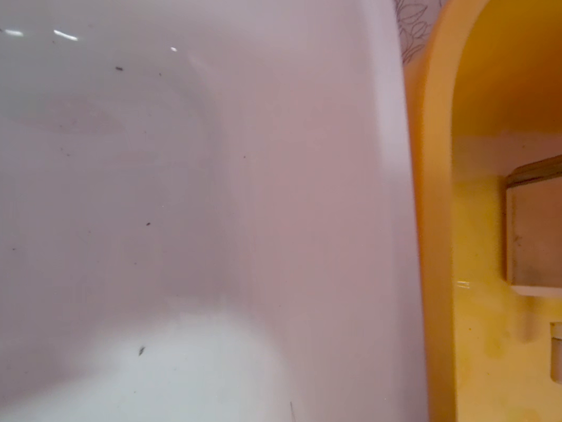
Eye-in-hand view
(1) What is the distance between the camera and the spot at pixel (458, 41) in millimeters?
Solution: 86
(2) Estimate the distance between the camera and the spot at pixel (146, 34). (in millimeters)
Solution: 125
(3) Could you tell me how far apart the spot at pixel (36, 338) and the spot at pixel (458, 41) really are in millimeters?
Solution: 141
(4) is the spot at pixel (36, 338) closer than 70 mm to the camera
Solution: no
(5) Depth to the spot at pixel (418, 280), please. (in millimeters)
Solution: 76
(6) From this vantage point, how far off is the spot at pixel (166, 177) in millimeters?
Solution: 124
